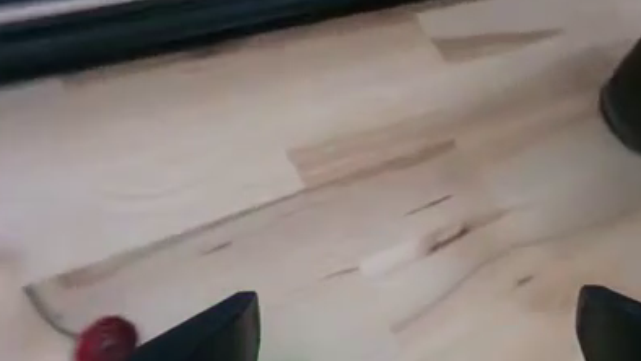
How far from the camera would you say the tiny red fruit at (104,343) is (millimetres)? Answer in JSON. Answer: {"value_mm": 194}
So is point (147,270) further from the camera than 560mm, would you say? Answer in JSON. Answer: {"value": false}
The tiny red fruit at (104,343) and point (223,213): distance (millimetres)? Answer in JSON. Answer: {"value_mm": 76}
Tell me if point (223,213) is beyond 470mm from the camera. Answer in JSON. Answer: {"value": false}
